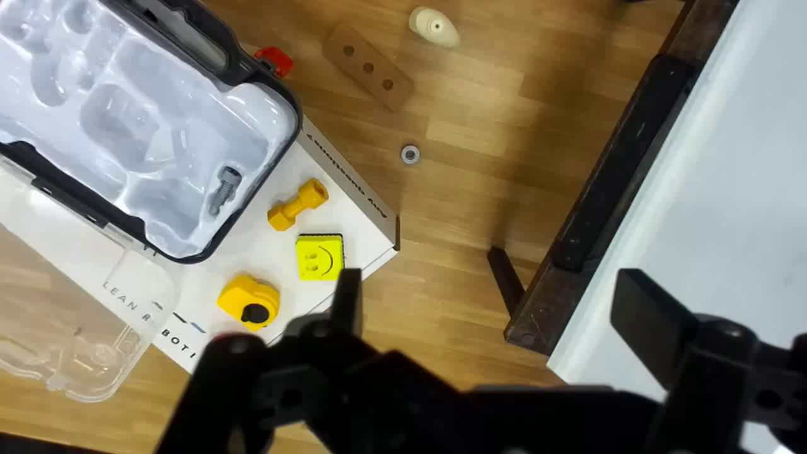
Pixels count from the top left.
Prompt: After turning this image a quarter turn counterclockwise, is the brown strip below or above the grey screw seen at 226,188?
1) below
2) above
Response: 2

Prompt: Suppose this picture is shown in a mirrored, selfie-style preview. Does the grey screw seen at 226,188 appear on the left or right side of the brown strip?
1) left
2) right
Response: 2

